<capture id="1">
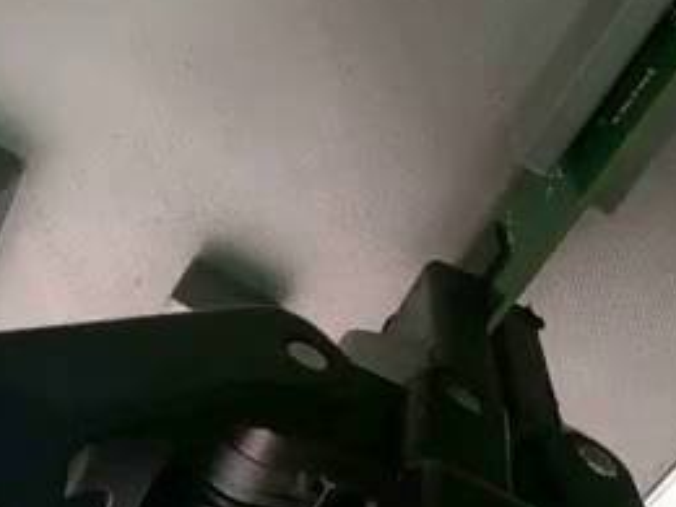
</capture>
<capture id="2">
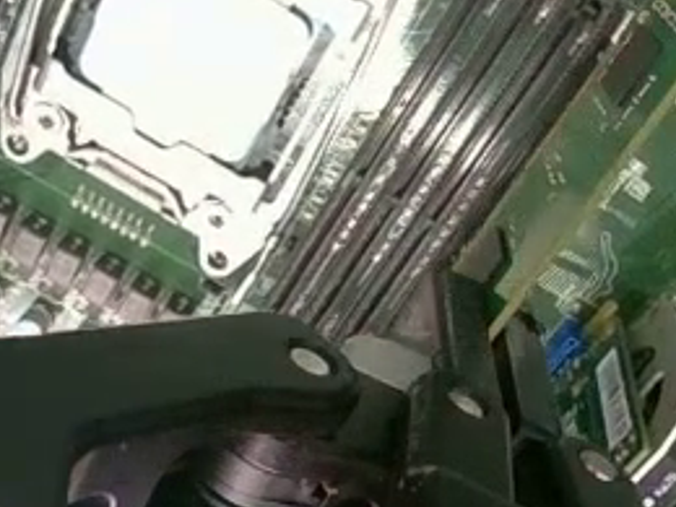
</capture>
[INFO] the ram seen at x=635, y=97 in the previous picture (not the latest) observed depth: 13 centimetres
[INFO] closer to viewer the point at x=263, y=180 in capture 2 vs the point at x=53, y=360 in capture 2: The point at x=53, y=360 in capture 2
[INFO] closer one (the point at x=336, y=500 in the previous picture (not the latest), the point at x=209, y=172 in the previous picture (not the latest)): The point at x=336, y=500 in the previous picture (not the latest)
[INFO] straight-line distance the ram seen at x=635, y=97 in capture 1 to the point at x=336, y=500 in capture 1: 6 centimetres
